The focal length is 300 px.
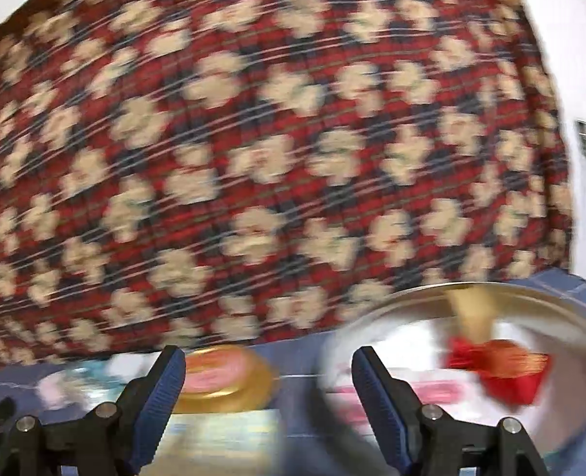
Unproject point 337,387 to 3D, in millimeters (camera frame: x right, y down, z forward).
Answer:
(36, 113, 205)

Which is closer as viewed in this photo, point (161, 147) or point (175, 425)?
point (175, 425)

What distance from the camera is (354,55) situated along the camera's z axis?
0.358 meters

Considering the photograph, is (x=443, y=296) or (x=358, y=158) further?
(x=358, y=158)

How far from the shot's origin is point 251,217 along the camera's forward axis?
37.6 centimetres

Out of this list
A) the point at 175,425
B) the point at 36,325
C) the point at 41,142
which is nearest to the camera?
the point at 175,425

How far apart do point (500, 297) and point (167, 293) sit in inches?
17.21

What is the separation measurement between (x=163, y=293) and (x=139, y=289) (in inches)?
1.42

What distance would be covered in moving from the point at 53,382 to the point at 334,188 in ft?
1.571

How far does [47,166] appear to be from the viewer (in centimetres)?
32.0

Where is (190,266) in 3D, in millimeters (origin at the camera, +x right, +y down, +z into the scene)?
(-136, 36, 378)

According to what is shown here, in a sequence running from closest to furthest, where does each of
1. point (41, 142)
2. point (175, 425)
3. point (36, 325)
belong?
1. point (175, 425)
2. point (41, 142)
3. point (36, 325)

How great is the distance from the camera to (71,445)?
0.047 m

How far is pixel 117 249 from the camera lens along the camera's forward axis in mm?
357

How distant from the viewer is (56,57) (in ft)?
1.028

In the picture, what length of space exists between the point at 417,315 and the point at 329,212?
0.176 meters

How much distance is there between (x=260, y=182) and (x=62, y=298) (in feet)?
1.172

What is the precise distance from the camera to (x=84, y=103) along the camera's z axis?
1.047ft

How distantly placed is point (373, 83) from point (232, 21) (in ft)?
0.680

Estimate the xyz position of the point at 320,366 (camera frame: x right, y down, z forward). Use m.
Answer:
(0.035, 0.151, 0.329)

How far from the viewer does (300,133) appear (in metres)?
0.366

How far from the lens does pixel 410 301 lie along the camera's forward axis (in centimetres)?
34.2

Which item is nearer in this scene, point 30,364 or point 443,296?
point 443,296
